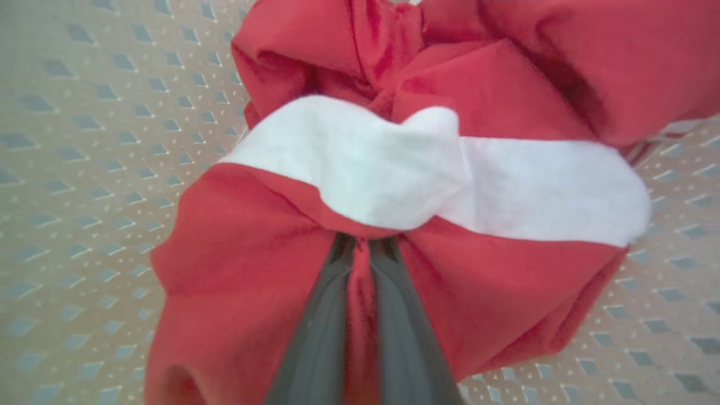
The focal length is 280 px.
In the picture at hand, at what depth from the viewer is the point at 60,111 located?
0.283ft

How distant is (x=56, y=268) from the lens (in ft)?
0.32

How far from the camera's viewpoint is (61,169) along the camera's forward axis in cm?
9.2

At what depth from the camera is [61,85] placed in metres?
0.08
